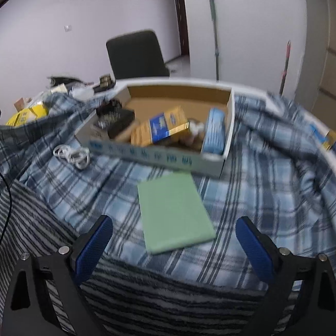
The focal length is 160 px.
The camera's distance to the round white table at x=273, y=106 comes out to two hundred ninety-nine millimetres.
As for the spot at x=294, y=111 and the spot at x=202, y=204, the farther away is the spot at x=294, y=111.
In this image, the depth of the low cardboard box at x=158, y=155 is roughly one hundred ninety-seven millimetres.
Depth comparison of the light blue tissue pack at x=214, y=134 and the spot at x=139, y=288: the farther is the light blue tissue pack at x=214, y=134.
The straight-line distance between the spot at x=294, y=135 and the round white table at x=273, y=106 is one hundred seventy-two millimetres.
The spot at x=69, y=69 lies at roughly one thousand two hundred ninety-three millimetres from the camera.
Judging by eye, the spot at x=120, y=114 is two hundred forty-five millimetres from the camera.
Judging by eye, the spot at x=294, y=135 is one hundred seventy-seven millimetres from the camera.
